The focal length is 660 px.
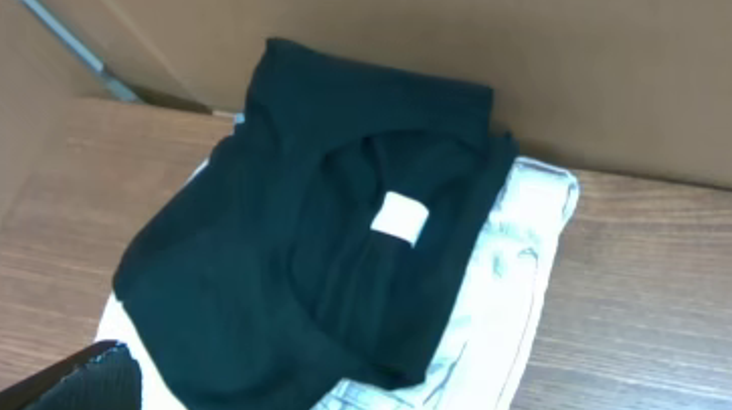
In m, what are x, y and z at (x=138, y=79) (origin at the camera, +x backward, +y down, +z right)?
(-0.647, -0.120, -0.212)

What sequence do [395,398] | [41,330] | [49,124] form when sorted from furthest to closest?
[49,124] > [41,330] > [395,398]

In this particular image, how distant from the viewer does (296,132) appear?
43.8 centimetres

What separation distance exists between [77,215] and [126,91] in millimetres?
148

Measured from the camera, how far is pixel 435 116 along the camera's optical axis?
0.45m

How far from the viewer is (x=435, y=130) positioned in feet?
1.47

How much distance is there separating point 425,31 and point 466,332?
0.19m

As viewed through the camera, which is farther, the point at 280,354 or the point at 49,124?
the point at 49,124

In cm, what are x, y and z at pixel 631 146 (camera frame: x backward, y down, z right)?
(-48.1, -4.4, 20.4)

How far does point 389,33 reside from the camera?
437mm

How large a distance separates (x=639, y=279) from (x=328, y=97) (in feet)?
0.89

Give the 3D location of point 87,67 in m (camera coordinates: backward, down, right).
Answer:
(-0.669, -0.135, -0.267)

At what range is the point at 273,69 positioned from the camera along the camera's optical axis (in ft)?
1.56

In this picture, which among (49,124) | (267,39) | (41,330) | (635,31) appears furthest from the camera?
(49,124)

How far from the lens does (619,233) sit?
50.5cm

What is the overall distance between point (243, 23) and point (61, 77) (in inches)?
9.95

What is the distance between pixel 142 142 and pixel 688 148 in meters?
0.47

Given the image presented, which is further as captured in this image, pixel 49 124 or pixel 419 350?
pixel 49 124

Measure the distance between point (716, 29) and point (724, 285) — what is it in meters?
0.23

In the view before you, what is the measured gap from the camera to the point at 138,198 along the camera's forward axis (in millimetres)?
602

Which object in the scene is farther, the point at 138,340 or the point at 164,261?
the point at 138,340

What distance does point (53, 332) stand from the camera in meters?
0.56

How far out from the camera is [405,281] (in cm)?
41.0
